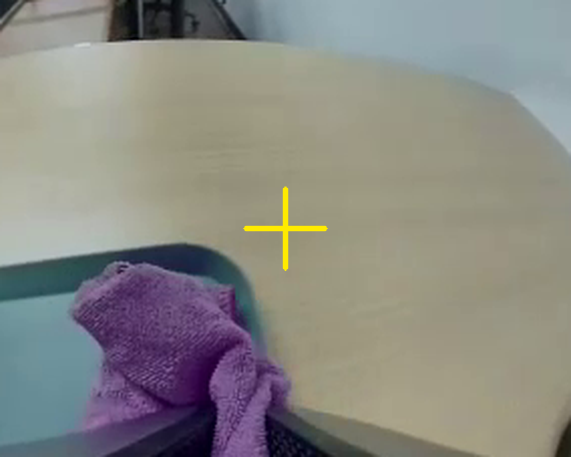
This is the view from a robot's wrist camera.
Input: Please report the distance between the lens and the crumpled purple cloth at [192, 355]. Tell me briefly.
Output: Around 10.9cm.
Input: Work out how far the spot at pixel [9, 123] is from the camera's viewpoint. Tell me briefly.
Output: I'd estimate 19.8cm.
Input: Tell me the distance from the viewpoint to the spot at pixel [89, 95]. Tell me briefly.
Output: The depth is 23.8cm.
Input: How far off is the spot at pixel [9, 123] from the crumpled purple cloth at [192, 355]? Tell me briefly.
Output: Approximately 26.4cm.
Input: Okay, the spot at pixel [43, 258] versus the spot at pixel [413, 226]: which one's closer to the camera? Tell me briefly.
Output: The spot at pixel [43, 258] is in front.
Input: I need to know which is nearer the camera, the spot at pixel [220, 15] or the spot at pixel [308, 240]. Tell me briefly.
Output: The spot at pixel [308, 240] is closest.
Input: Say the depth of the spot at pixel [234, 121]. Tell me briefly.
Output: About 25.2cm.
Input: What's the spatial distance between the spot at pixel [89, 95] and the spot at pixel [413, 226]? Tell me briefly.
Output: Around 30.1cm, point to point.
